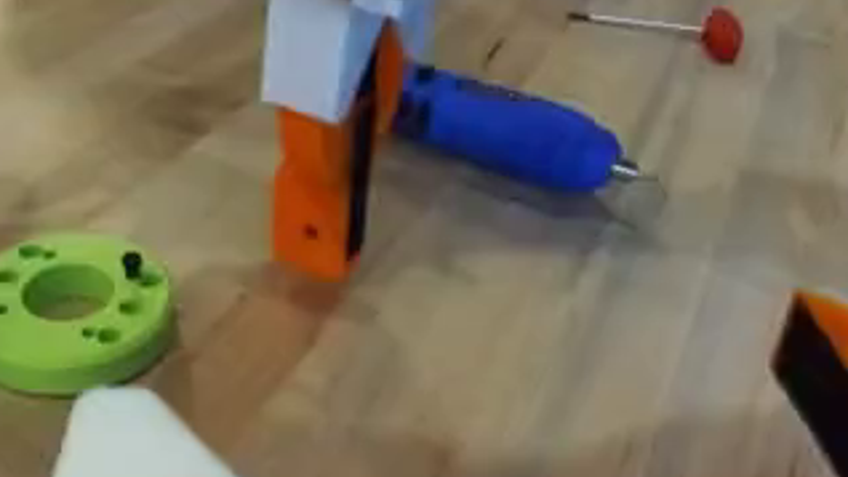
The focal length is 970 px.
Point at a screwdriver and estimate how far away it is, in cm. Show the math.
Location: (526, 137)
Edge pixels: (509, 174), (531, 97)
Apparent size = sqrt((531 - 509)**2 + (174 - 97)**2) = 80 px
Real size ~ 4.3 cm
Depth = focal length * real size / apparent size = 970 * 4.3 / 80 = 52.1 cm
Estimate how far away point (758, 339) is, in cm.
45.0
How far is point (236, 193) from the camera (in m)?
0.517
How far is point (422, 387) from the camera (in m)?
0.410
